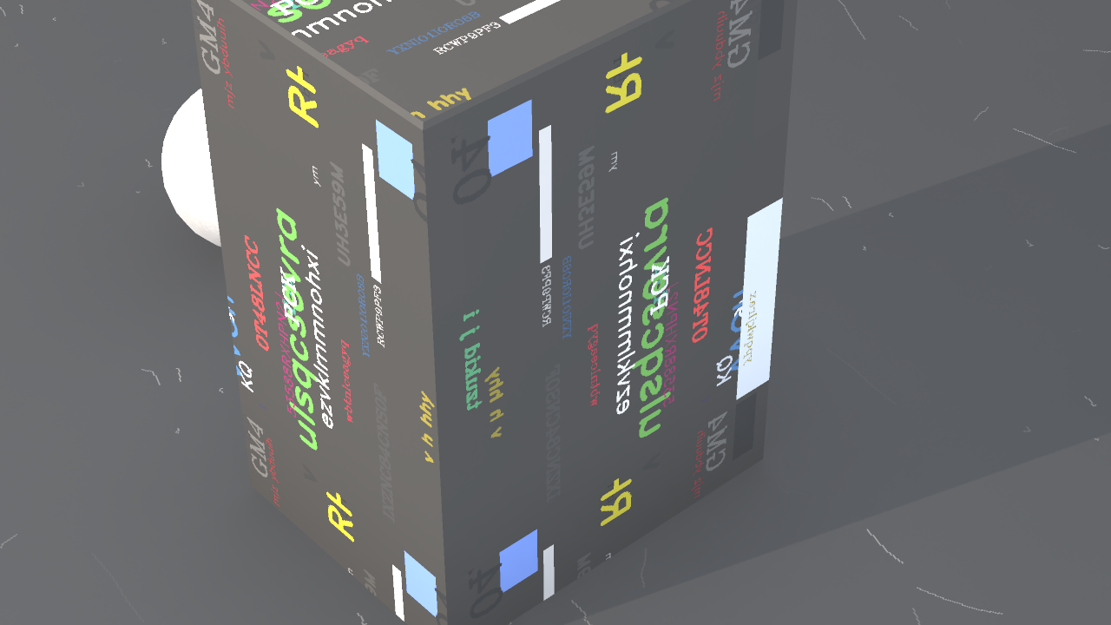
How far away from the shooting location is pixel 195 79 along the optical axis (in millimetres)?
561

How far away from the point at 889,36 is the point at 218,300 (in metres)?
0.194

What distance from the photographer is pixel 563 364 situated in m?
0.387

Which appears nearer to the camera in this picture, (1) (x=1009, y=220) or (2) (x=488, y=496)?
(2) (x=488, y=496)

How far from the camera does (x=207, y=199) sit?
1.579ft

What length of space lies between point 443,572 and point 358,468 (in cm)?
2.5

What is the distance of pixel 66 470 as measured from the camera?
449 millimetres

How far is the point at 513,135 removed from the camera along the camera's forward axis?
34.8 centimetres

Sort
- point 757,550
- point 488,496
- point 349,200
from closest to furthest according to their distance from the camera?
1. point 349,200
2. point 488,496
3. point 757,550

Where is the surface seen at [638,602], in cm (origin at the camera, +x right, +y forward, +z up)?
(1.6, 42.0, -5.5)

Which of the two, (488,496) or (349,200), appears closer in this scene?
(349,200)

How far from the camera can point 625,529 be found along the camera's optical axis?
16.82 inches

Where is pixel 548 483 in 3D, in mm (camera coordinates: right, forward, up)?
(-1, 402, -31)

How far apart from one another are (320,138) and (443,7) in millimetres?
29

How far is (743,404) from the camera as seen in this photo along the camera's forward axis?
0.434 metres

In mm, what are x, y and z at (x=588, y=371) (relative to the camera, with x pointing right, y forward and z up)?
(6, 393, -11)

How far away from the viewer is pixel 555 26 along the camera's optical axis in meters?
0.355

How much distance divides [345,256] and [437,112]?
0.044m

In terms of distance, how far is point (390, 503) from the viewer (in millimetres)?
398

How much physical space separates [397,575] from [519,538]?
2.4 cm

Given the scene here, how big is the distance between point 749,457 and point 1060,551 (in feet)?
0.207

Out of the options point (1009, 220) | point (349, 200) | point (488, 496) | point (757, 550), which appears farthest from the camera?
point (1009, 220)

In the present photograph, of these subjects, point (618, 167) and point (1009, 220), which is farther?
point (1009, 220)
